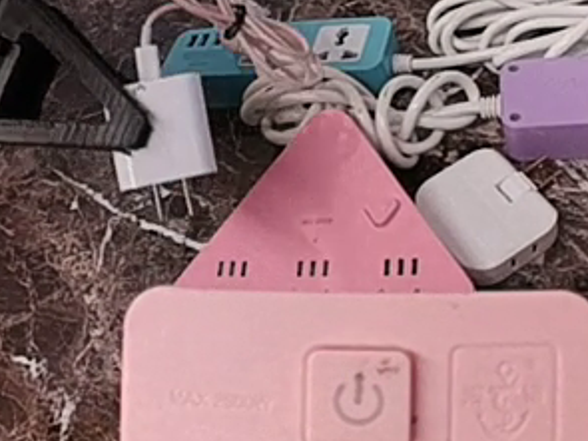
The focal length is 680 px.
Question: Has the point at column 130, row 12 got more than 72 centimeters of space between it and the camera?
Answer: No.

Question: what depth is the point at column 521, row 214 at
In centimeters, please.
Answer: 31.9 centimeters.

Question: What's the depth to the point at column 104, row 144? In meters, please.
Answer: 0.264 meters.

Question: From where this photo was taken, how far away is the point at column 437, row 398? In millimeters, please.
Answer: 76 millimeters.

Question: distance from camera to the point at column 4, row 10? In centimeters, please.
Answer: 24.5 centimeters.

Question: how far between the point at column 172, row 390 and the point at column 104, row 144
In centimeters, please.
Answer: 20.0 centimeters.

